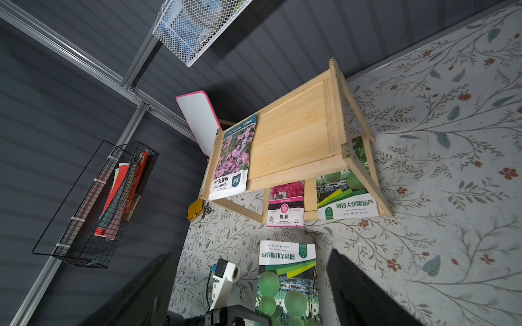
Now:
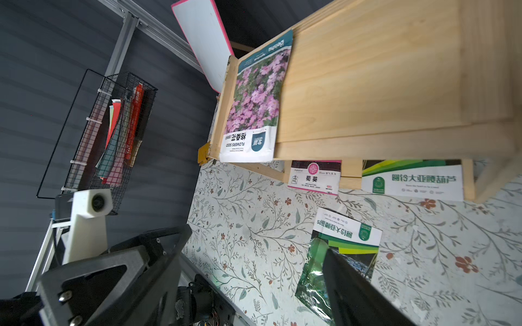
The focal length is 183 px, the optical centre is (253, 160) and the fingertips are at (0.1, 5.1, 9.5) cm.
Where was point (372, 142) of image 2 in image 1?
[296, 171]
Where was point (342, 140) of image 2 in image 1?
[283, 172]
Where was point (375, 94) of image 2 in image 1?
[296, 146]
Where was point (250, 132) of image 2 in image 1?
[231, 175]
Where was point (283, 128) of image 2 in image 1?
[251, 170]
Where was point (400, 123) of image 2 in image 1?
[307, 159]
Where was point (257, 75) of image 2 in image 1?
[235, 140]
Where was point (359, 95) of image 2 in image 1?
[290, 147]
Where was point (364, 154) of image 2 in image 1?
[293, 178]
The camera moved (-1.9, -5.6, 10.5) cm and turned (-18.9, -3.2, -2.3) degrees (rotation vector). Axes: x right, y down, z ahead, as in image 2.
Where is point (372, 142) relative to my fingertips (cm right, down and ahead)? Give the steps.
Same point in image 1: (296, 171)
Lens distortion: small
With the camera's turn undone = (296, 171) rotated by (18.9, 3.2, 2.3) degrees = (309, 111)
Shift in x = 309 - 372 = -63 px
Pixels from centre = 309 - 253 = 56 px
Depth = (focal length * move right - pixels from centre * move ahead) / shift = (183 * (-1.9) - 56 * 10.5) / (-63) = (-347.7 - 588) / (-63) = -935.7 / (-63) = 14.9 cm
Right of the camera ≈ 9.7 cm
Down from the camera ≈ -1.3 cm
Offset = (right, down, depth) - fingertips = (9.7, -1.3, 14.9) - (0.1, 5.1, 9.5) = (9.6, -6.4, 5.4) cm
Would the fingertips close on that exact spot? no
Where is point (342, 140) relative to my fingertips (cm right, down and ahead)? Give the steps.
Same point in image 1: (283, 172)
Lens distortion: small
With the camera's turn undone = (283, 172) rotated by (18.9, 3.2, 2.3) degrees = (296, 112)
Shift in x = 296 - 342 = -46 px
Pixels from centre = 296 - 253 = 43 px
Depth = (focal length * move right - pixels from centre * move ahead) / shift = (183 * (-1.9) - 43 * 10.5) / (-46) = (-347.7 - 451.5) / (-46) = -799.2 / (-46) = 17.4 cm
Right of the camera ≈ 8.5 cm
Down from the camera ≈ -1.7 cm
Offset = (right, down, depth) - fingertips = (8.5, -1.7, 17.4) - (0.1, 5.1, 9.5) = (8.4, -6.8, 7.9) cm
Would the fingertips close on that exact spot? no
